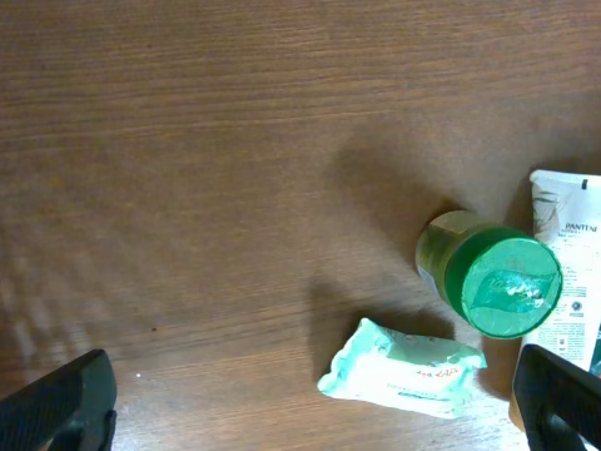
Query: If a left-to-right scan line sweeps across the photo, does it pass the gripper after or before the green-lidded jar?
Result: Before.
Query: Suppose the gripper picks items starting from the bottom of the frame and working up. Which of the green-lidded jar or the green packet seen at (405, 371) does it pick second?
Result: The green-lidded jar.
Query: Which way should the gripper drift, right or left, to bump into the green-lidded jar?
Result: Right.
